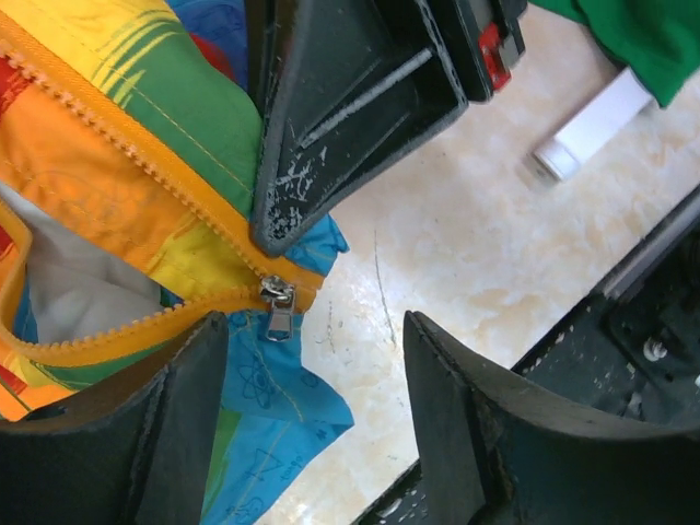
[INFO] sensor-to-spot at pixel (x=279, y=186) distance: 14.2 centimetres.
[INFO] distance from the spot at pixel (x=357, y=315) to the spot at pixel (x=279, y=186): 17.0 centimetres.
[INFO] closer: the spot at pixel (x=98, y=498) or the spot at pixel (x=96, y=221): The spot at pixel (x=98, y=498).
